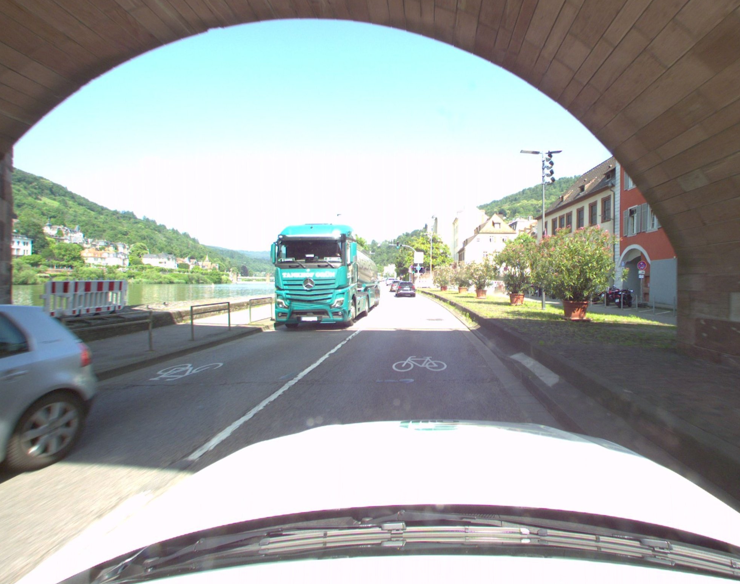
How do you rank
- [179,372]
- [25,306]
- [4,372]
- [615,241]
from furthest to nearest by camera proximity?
[615,241] > [179,372] > [25,306] > [4,372]

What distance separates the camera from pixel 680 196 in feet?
14.4

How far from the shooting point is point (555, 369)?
16.6ft

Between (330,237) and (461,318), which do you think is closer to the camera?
(330,237)

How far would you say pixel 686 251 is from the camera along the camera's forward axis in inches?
188

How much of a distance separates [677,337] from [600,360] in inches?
65.5

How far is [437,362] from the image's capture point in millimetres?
7085

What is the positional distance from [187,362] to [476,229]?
237 ft

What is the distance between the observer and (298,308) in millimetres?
12707

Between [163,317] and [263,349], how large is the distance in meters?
5.30

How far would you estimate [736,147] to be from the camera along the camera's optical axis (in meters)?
3.31

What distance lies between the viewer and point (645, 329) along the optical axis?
8.58 metres

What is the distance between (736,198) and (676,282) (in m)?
1.79

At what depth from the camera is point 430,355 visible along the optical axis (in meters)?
7.72

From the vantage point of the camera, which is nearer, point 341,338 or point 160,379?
point 160,379

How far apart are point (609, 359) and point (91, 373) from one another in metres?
6.07

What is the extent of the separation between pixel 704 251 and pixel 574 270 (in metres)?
5.58

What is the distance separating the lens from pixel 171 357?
8.71 m

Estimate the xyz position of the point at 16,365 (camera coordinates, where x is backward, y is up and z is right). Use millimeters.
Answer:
(-3485, -578, -2821)

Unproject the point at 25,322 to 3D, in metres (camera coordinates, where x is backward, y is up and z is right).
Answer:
(-3.77, -0.26, -3.00)

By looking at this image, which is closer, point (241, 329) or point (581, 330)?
point (581, 330)

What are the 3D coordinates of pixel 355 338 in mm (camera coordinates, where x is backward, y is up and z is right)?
(-10471, -1278, -323)

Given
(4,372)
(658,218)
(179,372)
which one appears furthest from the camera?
(179,372)
